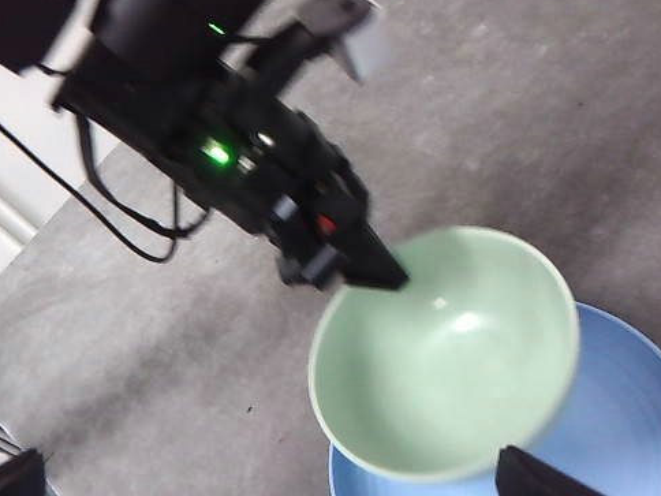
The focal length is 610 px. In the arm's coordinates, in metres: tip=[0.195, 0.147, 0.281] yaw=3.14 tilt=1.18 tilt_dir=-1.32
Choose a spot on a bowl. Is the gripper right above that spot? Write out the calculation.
Bowl: pixel (444, 351)
Going straight down, the gripper lands: below the image
Offset right in the image: about 0.006 m
Offset up in the image: about 0.164 m
Image right, in the arm's axes = (cos(yaw), sin(yaw)) = (cos(3.14), sin(3.14)) = (-1.000, 0.002)
Image up, in the arm's axes = (-sin(yaw), cos(yaw)) = (-0.002, -1.000)
Move = offset right * image right + offset up * image up = 0.006 * (-1.000, 0.002) + 0.164 * (-0.002, -1.000) = (-0.006, -0.164) m
New position = tip + move = (0.195, 0.147) + (-0.006, -0.164) = (0.189, -0.017) m
Length of the move = sqrt((-0.006)^2 + (-0.164)^2) = 0.164 m
Lined up (within 0.02 m)? 0.164 >= 0.02, so no
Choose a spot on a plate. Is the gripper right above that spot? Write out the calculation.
Plate: pixel (615, 472)
Going straight down, the gripper lands: below the image
Offset right in the image: about 0.067 m
Offset up in the image: about 0.099 m
Image right, in the arm's axes = (cos(yaw), sin(yaw)) = (cos(3.14), sin(3.14)) = (-1.000, 0.002)
Image up, in the arm's axes = (-sin(yaw), cos(yaw)) = (-0.002, -1.000)
Move = offset right * image right + offset up * image up = 0.067 * (-1.000, 0.002) + 0.099 * (-0.002, -1.000) = (-0.067, -0.099) m
New position = tip + move = (0.195, 0.147) + (-0.067, -0.099) = (0.128, 0.048) m
Length of the move = sqrt((-0.067)^2 + (-0.099)^2) = 0.120 m
Lined up (within 0.02 m)? 0.120 >= 0.02, so no
